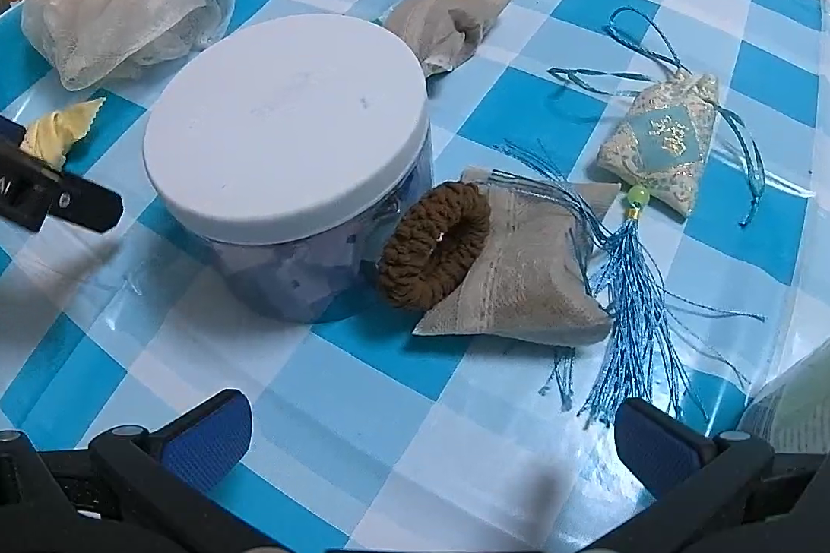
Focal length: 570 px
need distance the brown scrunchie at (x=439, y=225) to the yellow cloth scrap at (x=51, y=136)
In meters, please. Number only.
0.201

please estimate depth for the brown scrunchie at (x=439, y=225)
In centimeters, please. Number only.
18.1

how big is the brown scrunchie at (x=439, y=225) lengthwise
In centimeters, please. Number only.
4.8

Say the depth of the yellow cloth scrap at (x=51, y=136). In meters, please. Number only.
0.224

